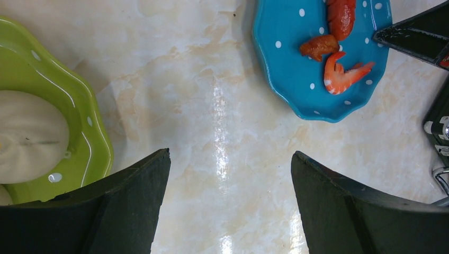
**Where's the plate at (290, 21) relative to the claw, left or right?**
Right

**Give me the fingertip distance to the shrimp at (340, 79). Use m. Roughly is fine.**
Approx. 0.19 m

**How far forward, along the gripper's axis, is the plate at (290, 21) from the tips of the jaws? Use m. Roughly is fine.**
Approx. 0.16 m

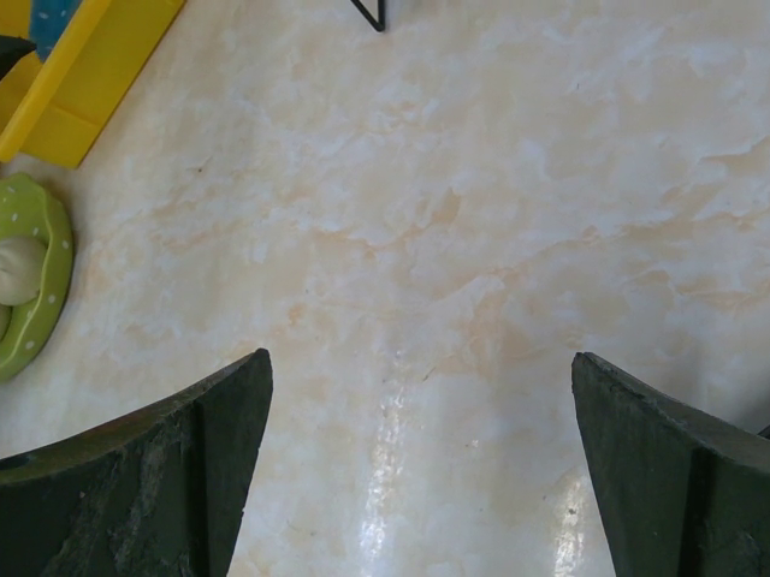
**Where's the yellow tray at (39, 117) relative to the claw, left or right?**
Left

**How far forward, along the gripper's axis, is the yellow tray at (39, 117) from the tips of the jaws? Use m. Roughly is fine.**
Approx. 0.29 m

